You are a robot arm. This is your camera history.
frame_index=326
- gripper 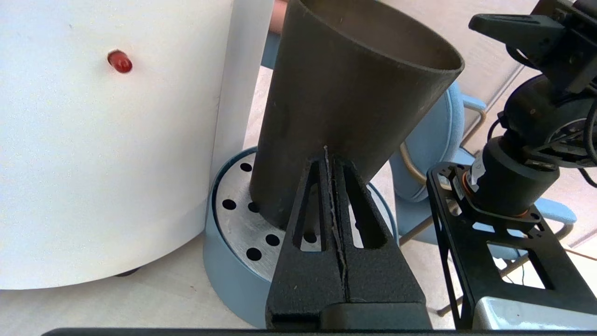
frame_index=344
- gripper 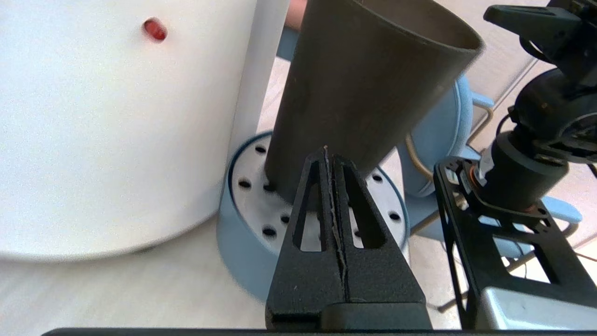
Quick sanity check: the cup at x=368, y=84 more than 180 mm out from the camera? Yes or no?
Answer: no
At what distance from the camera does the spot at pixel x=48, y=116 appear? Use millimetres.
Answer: ~115 mm
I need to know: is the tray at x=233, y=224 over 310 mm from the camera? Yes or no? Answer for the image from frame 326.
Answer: no
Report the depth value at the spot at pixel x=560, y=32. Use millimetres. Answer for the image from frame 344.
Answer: ~273 mm
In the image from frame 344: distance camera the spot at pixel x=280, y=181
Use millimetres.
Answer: ~186 mm
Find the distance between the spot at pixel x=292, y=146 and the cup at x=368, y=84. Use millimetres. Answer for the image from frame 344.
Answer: ~56 mm
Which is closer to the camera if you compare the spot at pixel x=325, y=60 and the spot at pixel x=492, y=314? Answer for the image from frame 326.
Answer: the spot at pixel x=325, y=60
